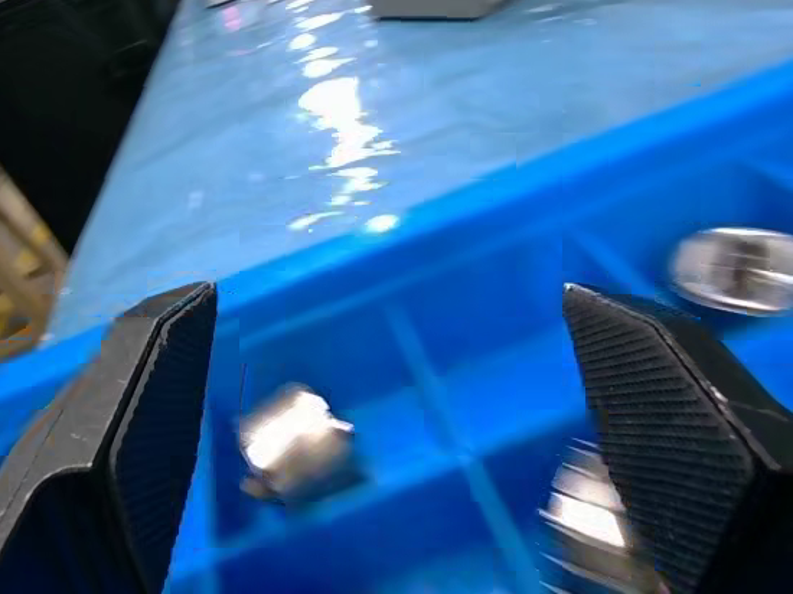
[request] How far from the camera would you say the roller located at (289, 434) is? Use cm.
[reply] Approx. 13.2 centimetres.
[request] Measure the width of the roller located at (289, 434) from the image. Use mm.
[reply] Approx. 27 millimetres.
